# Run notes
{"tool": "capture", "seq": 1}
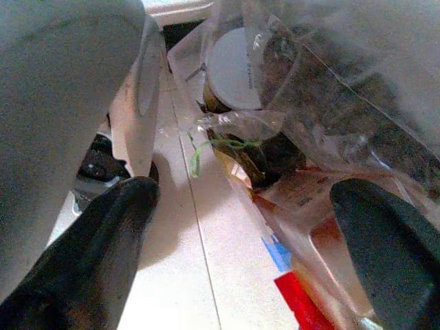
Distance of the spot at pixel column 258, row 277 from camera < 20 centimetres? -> no
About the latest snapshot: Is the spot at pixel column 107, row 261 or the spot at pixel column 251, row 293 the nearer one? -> the spot at pixel column 107, row 261
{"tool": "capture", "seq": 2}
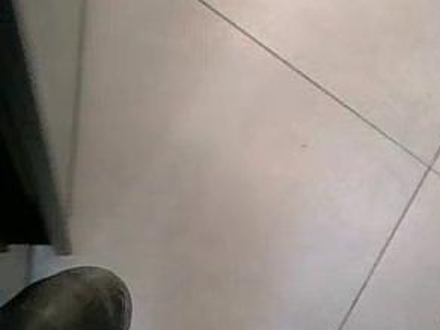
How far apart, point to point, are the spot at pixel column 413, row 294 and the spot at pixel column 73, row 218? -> about 41.4 centimetres
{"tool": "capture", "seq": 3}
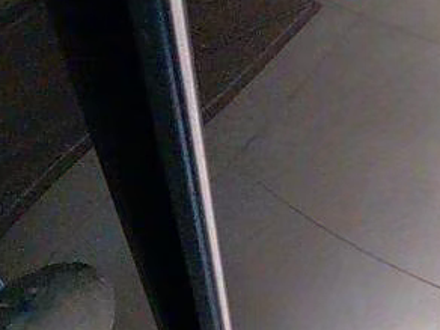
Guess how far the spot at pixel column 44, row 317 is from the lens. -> about 8.0 centimetres
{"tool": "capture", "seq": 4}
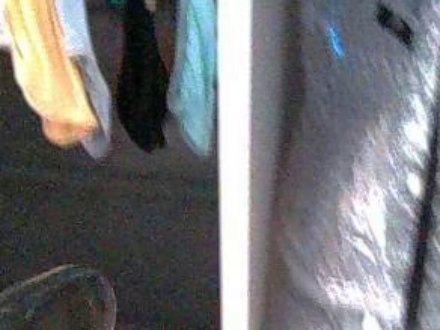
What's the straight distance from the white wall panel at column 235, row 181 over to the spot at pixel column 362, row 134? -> about 8.3 centimetres
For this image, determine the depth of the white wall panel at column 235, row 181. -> about 38.6 centimetres
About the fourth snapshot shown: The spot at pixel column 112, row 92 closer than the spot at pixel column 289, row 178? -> no
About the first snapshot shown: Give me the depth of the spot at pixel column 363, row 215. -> about 8.4 centimetres
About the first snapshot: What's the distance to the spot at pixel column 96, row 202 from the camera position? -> about 7.7 centimetres
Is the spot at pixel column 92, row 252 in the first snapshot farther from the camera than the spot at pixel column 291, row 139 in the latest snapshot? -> no
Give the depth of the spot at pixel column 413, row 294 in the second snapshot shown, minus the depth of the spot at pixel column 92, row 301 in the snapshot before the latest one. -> 63.9 centimetres
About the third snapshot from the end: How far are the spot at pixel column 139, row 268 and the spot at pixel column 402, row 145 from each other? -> about 37.3 centimetres
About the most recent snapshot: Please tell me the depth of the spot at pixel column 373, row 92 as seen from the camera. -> about 36.5 centimetres
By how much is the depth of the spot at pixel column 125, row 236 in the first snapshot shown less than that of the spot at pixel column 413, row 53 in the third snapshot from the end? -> 75.5 centimetres
